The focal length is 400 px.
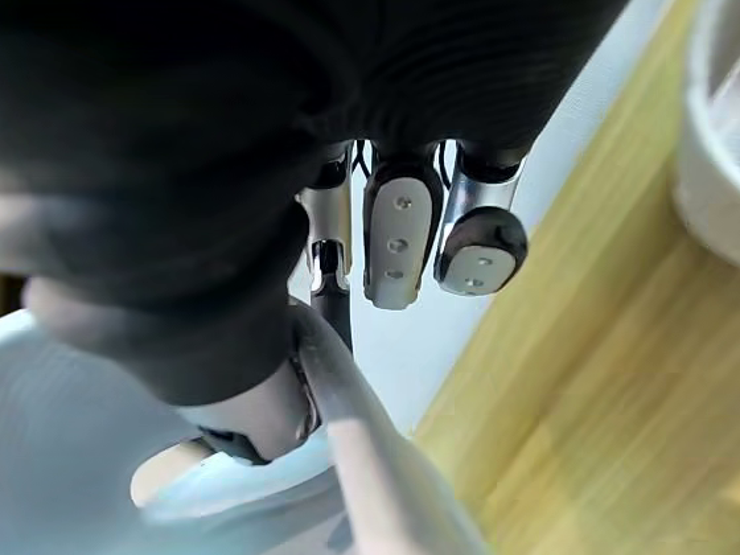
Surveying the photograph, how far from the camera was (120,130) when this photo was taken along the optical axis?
42 mm

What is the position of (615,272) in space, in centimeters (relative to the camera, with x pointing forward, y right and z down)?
(25.0, 15.1, -0.3)

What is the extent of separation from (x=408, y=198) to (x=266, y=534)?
0.335 feet

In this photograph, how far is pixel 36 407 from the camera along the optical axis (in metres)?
0.095

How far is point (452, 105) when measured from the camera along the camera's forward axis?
0.062 metres

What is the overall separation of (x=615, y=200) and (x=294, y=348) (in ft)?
0.761

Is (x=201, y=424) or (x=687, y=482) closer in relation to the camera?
(x=201, y=424)

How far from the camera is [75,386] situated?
0.095m

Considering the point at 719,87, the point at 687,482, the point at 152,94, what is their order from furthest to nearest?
the point at 719,87, the point at 687,482, the point at 152,94

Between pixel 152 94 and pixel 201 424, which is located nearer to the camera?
pixel 152 94

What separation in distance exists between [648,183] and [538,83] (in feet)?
0.726

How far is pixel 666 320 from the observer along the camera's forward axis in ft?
0.651

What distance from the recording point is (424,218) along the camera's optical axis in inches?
3.92

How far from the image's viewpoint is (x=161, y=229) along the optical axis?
1.85 inches

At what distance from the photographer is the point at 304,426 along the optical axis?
0.089 m

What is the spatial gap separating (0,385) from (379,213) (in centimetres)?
10.2

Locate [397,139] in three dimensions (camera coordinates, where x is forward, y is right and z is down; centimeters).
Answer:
(7.0, 0.5, -2.4)

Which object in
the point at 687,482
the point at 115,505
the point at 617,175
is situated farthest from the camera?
the point at 617,175

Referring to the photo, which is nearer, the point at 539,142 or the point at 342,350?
the point at 342,350

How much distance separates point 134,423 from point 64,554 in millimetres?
47

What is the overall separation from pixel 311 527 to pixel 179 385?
0.223 ft

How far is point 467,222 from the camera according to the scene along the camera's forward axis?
107 mm

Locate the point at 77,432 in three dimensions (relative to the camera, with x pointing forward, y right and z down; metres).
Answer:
(0.102, -0.077, 0.041)
